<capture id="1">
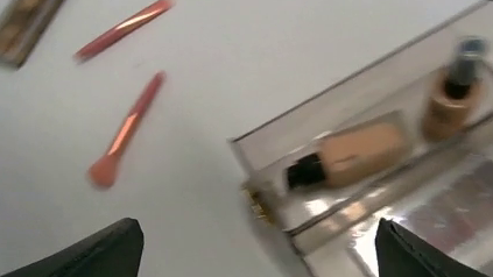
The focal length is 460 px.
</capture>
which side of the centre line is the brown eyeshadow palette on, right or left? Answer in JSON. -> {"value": "left"}
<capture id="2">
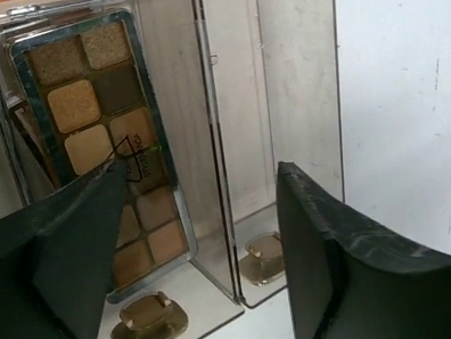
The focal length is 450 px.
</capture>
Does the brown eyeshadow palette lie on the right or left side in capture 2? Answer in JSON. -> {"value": "left"}
